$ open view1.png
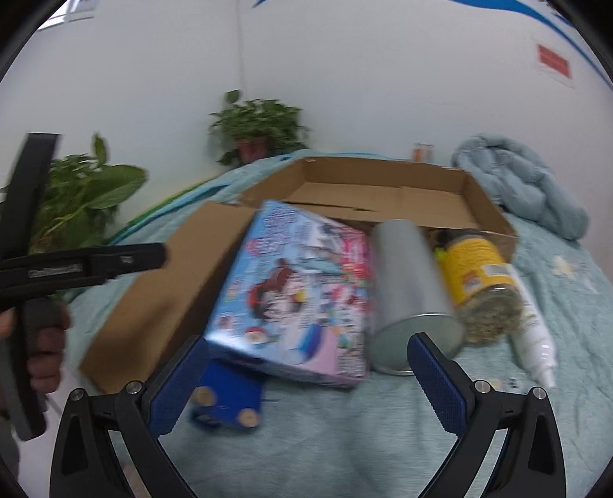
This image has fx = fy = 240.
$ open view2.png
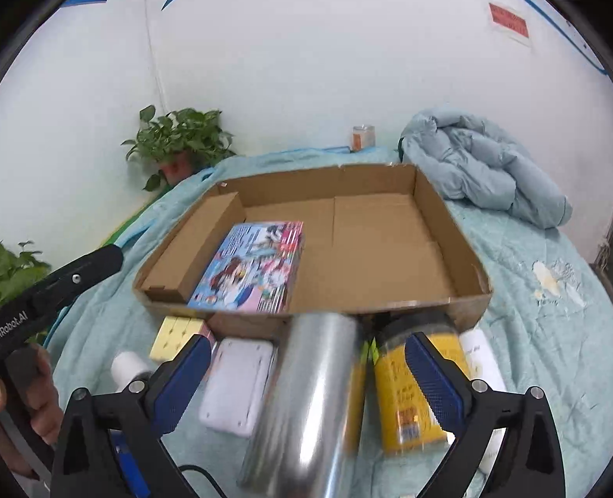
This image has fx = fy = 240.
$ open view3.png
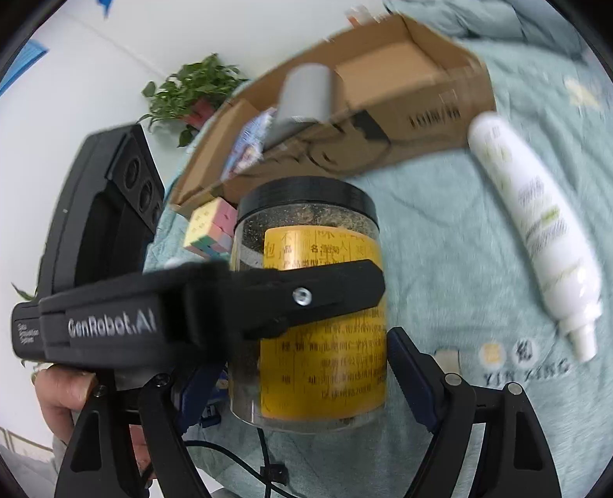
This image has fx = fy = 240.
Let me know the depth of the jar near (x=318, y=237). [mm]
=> 96
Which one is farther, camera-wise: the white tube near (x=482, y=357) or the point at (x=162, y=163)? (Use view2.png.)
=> point at (x=162, y=163)
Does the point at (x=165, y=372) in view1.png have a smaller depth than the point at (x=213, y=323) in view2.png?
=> yes
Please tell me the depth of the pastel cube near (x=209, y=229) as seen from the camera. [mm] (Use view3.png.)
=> 276
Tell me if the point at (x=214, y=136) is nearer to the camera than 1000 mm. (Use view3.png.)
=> yes
